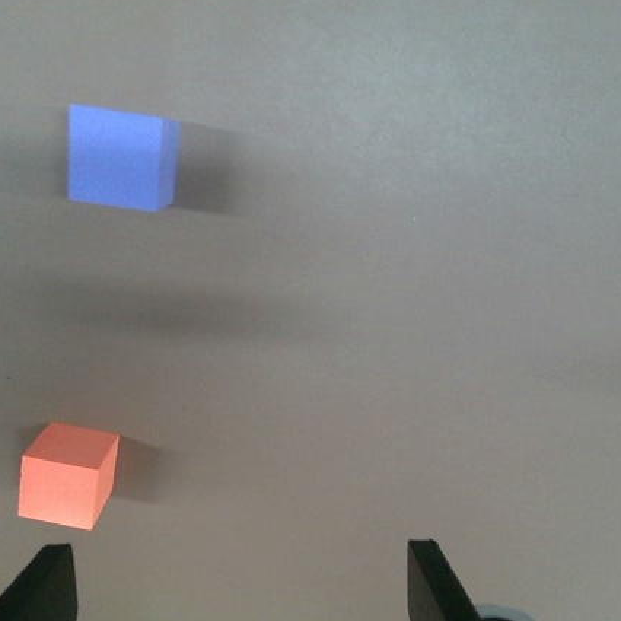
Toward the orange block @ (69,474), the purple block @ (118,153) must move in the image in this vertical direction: down.
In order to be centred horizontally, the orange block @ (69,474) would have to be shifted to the right.
